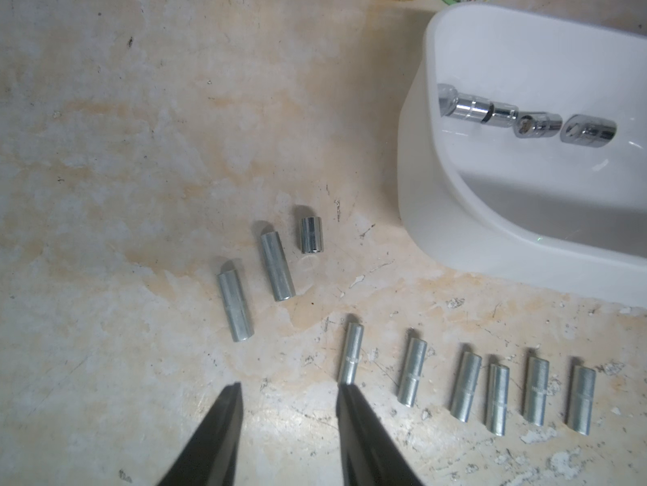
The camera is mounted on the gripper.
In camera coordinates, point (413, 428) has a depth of 21.7 cm.
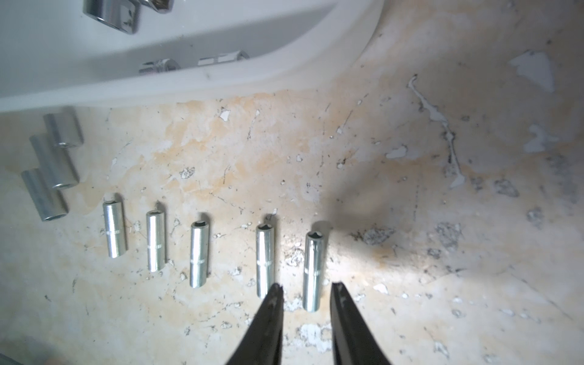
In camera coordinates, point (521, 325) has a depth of 10.6 cm.
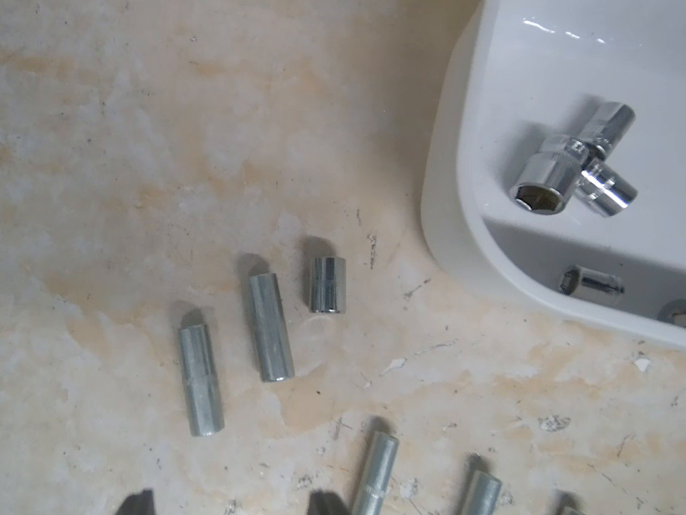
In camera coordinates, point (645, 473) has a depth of 24.5 cm.
